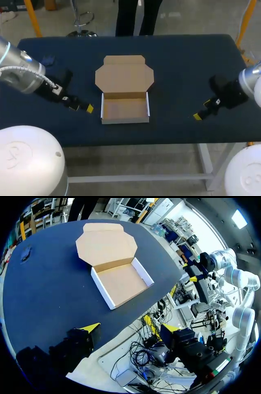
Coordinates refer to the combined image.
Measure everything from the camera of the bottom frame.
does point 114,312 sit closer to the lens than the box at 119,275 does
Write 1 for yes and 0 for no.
1

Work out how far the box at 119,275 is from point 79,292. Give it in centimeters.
Close to 15.5 cm.

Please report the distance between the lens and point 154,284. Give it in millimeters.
Roughly 398 mm.

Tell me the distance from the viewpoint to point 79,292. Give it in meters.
I'd say 0.229 m.

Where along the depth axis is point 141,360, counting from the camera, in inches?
The depth is 31.8 in.

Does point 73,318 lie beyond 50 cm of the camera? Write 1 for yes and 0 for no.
0

